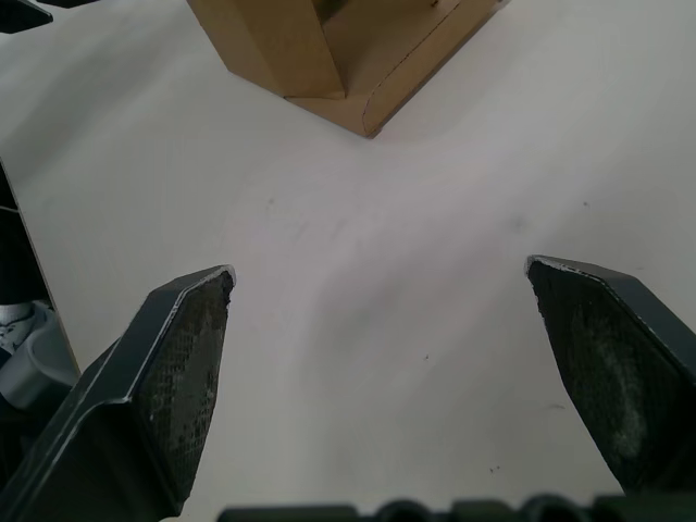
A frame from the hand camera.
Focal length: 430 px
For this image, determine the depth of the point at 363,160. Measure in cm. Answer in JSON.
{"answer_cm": 18.8}

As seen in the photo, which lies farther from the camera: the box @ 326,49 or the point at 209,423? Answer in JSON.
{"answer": "box @ 326,49"}

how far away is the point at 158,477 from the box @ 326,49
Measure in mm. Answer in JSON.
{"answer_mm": 170}

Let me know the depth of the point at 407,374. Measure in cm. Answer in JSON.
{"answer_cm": 13.6}

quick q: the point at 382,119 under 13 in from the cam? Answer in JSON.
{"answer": true}

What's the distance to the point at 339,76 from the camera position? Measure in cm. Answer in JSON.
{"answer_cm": 19.6}

